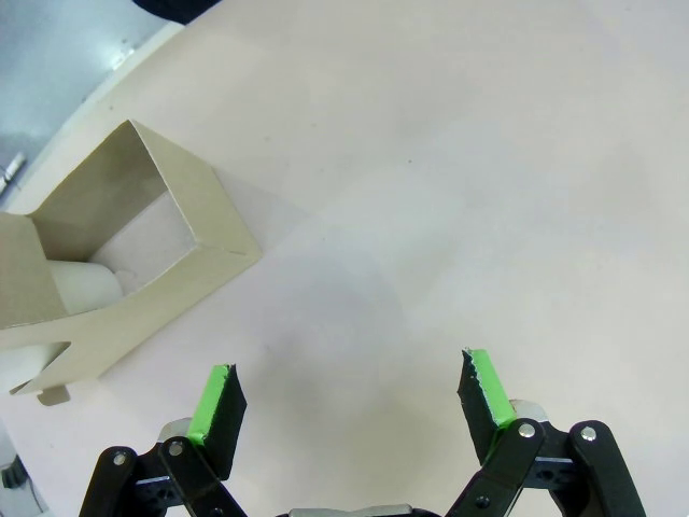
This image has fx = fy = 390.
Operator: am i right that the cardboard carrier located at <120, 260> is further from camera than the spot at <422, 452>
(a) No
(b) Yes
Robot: b
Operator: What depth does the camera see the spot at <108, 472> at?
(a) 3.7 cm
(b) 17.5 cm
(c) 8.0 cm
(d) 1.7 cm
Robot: c
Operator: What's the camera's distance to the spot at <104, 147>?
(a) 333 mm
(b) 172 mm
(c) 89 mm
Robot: b
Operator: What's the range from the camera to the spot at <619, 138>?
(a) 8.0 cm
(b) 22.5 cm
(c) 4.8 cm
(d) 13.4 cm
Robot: b
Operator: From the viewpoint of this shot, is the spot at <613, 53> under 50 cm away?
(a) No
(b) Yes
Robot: b
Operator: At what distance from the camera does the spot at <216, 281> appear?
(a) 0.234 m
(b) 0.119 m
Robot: a
